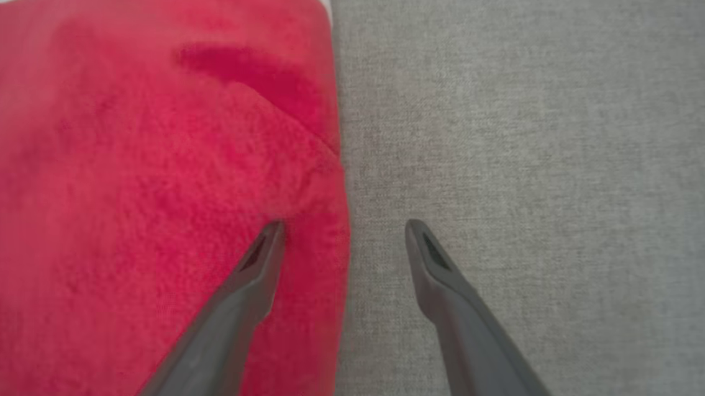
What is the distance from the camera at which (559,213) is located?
0.103 meters

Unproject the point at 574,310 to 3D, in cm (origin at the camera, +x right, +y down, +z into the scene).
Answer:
(7.6, 3.9, 9.8)

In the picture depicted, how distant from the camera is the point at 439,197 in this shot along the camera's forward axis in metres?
0.110

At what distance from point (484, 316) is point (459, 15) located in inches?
4.50

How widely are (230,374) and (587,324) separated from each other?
113 mm

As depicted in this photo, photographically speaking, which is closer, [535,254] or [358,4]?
[535,254]

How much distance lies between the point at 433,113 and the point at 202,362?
0.350ft

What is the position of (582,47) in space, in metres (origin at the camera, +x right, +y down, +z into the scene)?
(0.086, -0.056, 0.112)

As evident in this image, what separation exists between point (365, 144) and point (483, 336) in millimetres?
79

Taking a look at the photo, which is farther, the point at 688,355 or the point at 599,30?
the point at 599,30

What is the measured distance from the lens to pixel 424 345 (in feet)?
0.341

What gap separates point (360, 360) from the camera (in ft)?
0.351

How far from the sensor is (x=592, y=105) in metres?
0.108

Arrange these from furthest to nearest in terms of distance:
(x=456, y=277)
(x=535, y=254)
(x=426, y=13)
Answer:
1. (x=426, y=13)
2. (x=535, y=254)
3. (x=456, y=277)

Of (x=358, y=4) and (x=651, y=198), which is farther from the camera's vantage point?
(x=358, y=4)

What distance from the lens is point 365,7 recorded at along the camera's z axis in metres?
0.130

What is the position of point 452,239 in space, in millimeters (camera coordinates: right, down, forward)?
(36, 15, 107)

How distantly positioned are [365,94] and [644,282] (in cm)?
12.0

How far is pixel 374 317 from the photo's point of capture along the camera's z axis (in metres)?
0.108

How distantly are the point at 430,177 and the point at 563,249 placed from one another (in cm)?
5.2

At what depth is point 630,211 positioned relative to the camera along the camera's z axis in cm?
10.0

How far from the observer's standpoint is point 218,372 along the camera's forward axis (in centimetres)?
5.9

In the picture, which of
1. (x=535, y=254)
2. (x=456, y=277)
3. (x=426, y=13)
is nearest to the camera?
(x=456, y=277)
